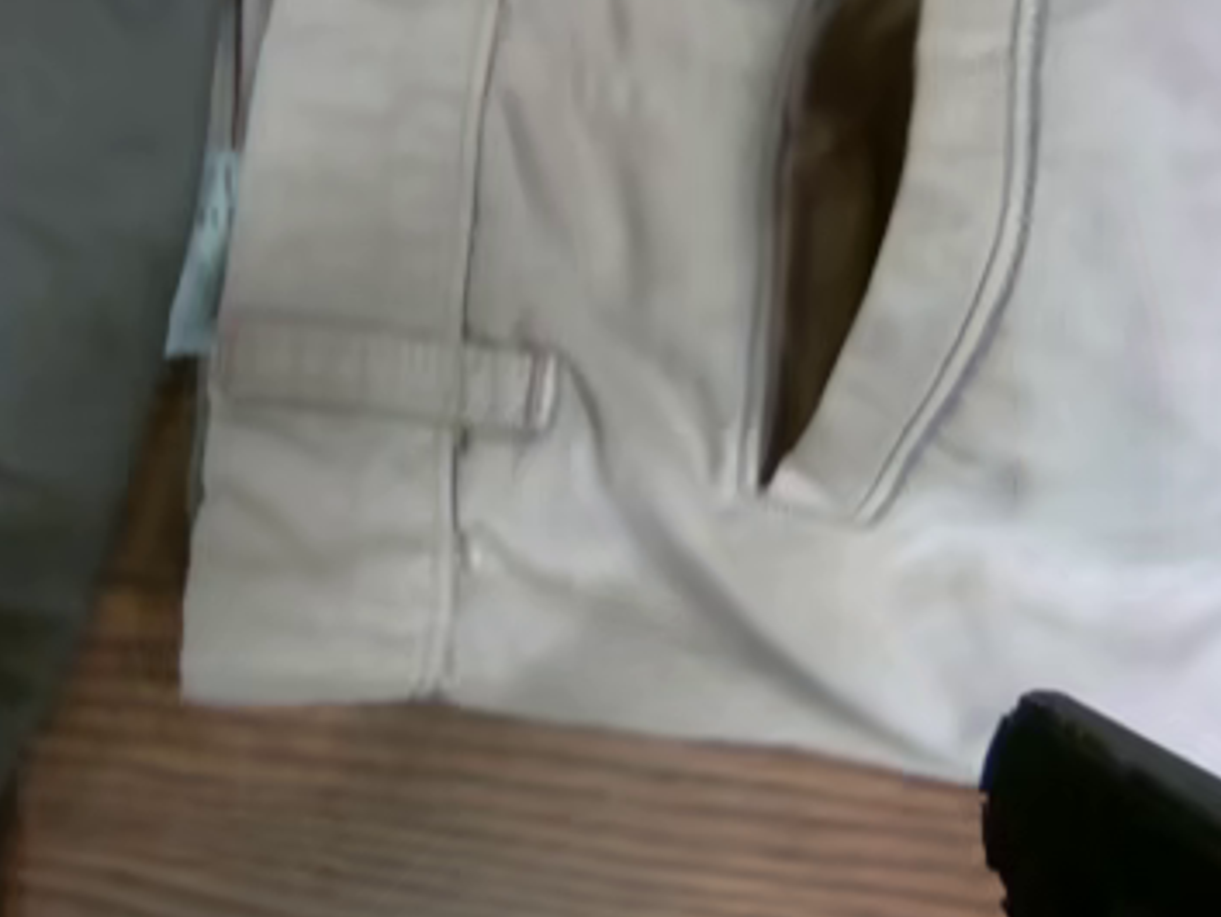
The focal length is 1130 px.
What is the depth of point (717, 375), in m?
0.200
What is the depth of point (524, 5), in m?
0.202
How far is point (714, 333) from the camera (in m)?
0.201
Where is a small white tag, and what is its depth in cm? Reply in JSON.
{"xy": [195, 302], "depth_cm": 19.3}
